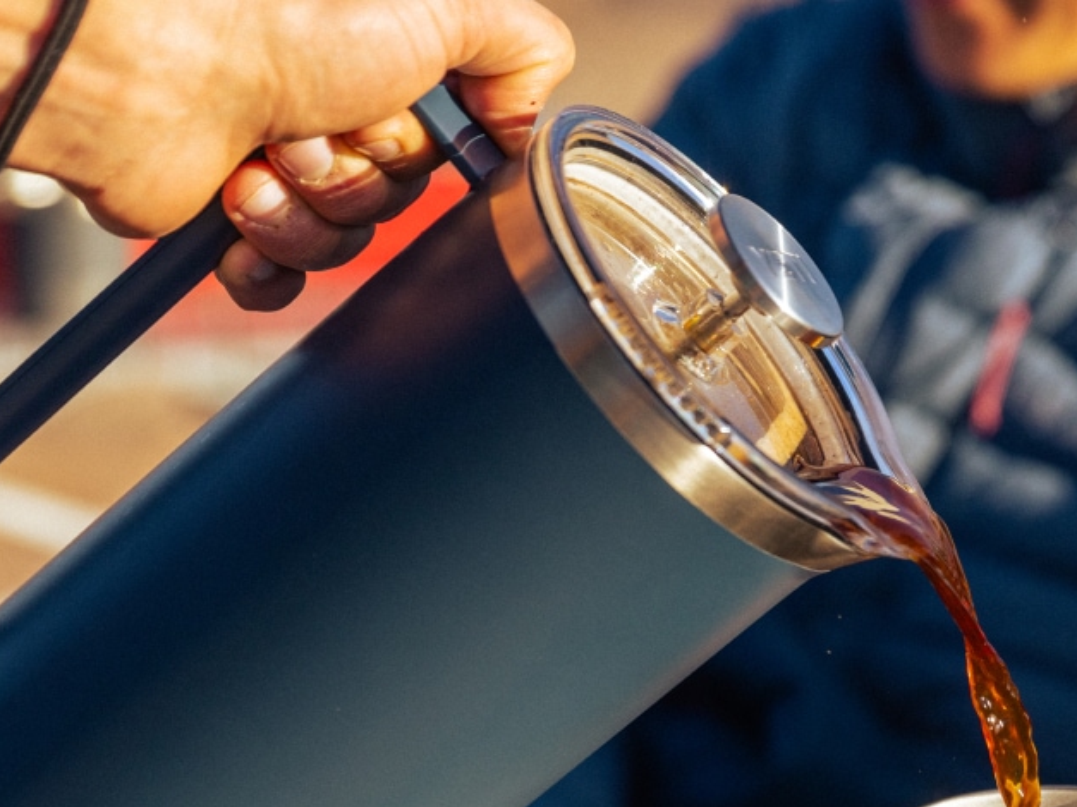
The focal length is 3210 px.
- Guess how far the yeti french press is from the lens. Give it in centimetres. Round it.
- about 72 centimeters
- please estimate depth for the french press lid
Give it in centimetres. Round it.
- about 77 centimeters
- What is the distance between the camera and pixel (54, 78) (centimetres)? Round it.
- about 77 centimeters
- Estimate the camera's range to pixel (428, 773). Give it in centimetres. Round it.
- about 73 centimeters
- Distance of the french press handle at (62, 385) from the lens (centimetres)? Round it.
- about 80 centimeters
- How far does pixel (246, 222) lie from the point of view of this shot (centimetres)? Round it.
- about 81 centimeters
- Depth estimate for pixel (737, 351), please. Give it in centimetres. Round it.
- about 78 centimeters
